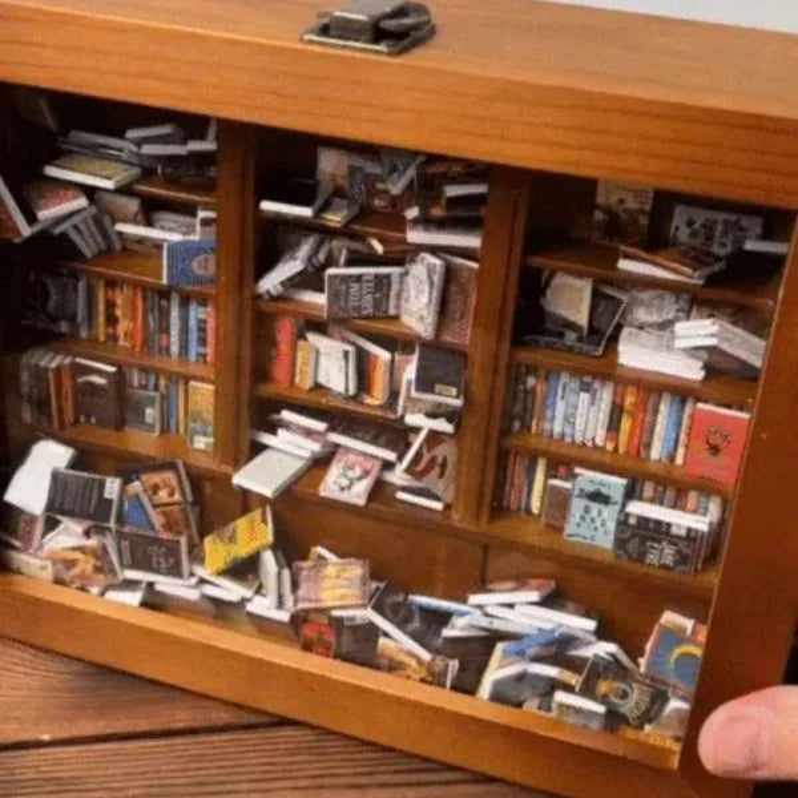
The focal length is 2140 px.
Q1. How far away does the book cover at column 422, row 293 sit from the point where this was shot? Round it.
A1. The z-distance from the camera to the book cover at column 422, row 293 is 0.47 m.

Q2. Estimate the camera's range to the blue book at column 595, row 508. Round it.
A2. In camera coordinates, the blue book at column 595, row 508 has a depth of 0.48 m.

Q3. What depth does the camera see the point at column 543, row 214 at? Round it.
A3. Seen from the camera, the point at column 543, row 214 lies at a depth of 0.45 m.

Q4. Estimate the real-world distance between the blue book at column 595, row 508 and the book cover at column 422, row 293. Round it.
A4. The distance from the blue book at column 595, row 508 to the book cover at column 422, row 293 is 0.06 m.

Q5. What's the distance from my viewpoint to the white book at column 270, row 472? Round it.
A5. The white book at column 270, row 472 is at a depth of 0.50 m.

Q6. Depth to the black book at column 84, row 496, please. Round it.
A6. In camera coordinates, the black book at column 84, row 496 has a depth of 0.50 m.

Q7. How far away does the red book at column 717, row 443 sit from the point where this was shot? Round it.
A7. In this image, the depth of the red book at column 717, row 443 is roughly 0.46 m.

